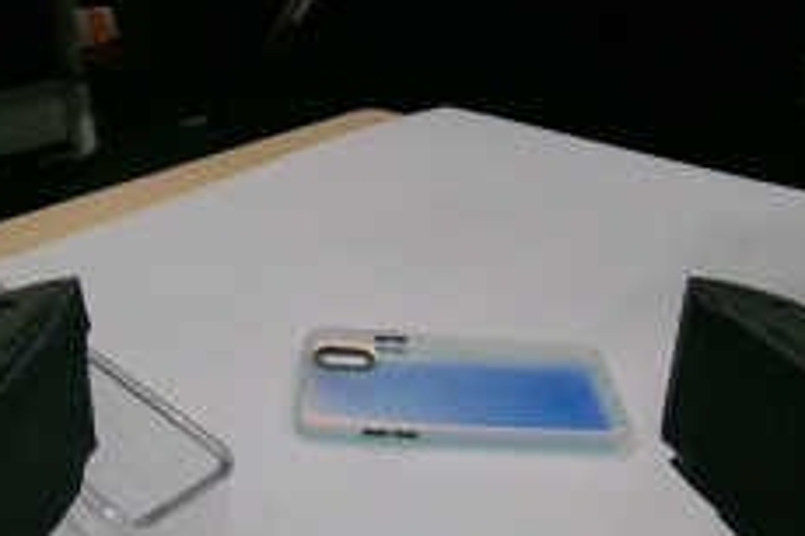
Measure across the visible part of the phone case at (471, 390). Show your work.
Real size ≈ 15.0 cm
Edges: (303, 380), (621, 400)
Apparent size = sqrt((621 - 303)^2 + (400 - 380)^2) = 319 px
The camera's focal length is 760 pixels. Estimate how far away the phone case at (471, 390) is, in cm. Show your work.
Depth = focal length * real size / apparent size = 760 * 15.0 / 319 = 35.7 cm
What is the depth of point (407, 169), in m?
0.618
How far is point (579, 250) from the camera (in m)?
0.497
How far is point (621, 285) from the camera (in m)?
0.455
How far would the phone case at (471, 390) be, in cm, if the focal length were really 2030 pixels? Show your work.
Depth = focal length * real size / apparent size = 2030 * 15.0 / 319 = 95.5 cm
